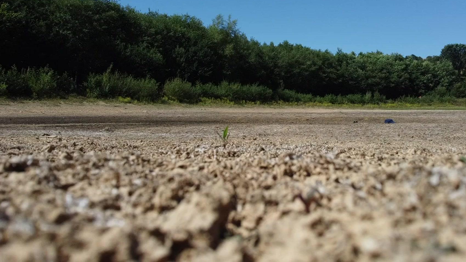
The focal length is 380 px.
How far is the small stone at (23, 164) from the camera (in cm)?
273.6
